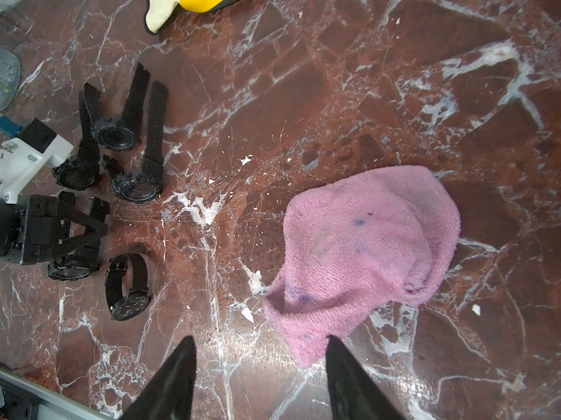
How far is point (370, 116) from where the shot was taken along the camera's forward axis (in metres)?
0.240

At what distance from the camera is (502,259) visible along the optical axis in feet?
0.660

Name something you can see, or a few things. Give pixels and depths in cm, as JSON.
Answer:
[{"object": "black watches", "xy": [133, 188], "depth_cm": 27.3}, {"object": "pink cloth", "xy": [367, 246], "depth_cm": 18.7}]

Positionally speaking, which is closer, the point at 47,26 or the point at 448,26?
the point at 448,26

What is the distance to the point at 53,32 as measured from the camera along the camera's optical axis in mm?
424

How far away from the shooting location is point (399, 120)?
0.233m

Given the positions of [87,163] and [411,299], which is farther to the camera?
[87,163]

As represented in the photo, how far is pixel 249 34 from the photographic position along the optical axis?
0.291 metres

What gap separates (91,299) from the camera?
1.051 feet

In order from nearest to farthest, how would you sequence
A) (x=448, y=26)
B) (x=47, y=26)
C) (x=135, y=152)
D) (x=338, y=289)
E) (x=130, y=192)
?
(x=338, y=289), (x=448, y=26), (x=130, y=192), (x=135, y=152), (x=47, y=26)

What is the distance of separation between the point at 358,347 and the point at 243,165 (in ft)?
0.679

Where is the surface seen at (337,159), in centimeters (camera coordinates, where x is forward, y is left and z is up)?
(24.5, -5.6, 4.7)

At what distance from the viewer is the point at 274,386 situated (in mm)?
236

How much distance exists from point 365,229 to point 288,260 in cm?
6.7

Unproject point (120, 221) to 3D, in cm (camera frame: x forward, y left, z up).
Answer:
(32.1, 23.2, -1.6)

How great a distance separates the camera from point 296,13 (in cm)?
27.5

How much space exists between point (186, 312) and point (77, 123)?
1.177 ft

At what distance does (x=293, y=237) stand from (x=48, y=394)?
1.472ft
